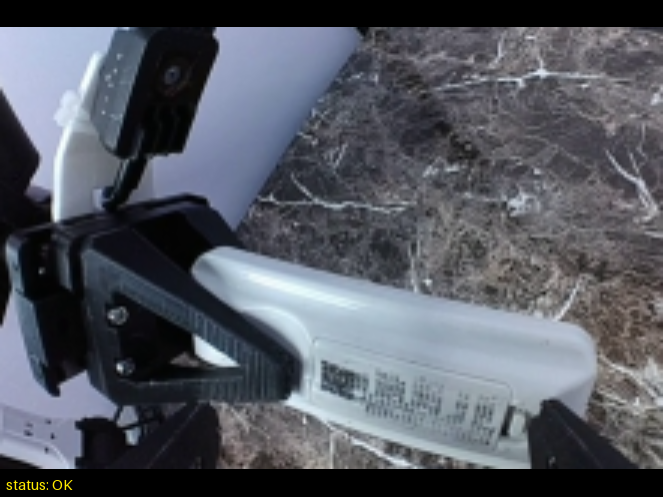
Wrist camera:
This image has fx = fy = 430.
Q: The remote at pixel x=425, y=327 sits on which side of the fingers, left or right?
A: right
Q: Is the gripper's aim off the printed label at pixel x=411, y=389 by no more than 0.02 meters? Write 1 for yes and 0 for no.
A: 1
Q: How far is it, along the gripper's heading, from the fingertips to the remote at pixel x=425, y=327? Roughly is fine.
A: 0.02 meters
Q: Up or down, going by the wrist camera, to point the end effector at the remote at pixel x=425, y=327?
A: up
